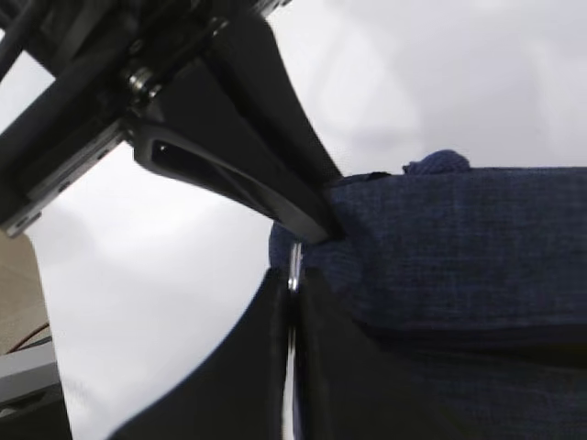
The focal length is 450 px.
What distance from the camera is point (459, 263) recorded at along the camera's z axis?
5.29 inches

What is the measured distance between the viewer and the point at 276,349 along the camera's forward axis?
0.079m

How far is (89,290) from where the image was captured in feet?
1.223

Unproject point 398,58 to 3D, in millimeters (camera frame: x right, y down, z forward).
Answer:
(90, -127, 396)

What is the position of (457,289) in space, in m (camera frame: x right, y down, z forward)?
(0.048, 0.025, 0.133)

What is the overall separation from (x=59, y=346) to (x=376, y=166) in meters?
0.293

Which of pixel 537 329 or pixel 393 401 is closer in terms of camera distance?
pixel 393 401

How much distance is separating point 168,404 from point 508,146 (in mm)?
354

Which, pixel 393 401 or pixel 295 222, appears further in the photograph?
pixel 295 222

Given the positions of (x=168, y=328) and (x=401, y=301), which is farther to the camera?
(x=168, y=328)

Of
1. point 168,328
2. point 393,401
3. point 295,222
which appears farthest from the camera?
point 168,328

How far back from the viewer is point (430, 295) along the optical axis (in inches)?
5.31

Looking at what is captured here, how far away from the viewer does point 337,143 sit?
1.242ft

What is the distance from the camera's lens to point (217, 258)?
0.363 meters

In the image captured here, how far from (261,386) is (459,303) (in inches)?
3.28

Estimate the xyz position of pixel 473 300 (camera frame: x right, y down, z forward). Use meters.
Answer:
(0.052, 0.028, 0.131)

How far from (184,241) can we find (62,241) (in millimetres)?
111

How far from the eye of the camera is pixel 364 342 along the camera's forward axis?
0.269 ft

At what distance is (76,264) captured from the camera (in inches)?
15.05

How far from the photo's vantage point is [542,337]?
0.413 ft

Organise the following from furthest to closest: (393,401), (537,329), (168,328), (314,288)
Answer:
(168,328) → (537,329) → (314,288) → (393,401)

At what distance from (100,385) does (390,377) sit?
1.114ft

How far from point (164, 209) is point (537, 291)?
0.315m
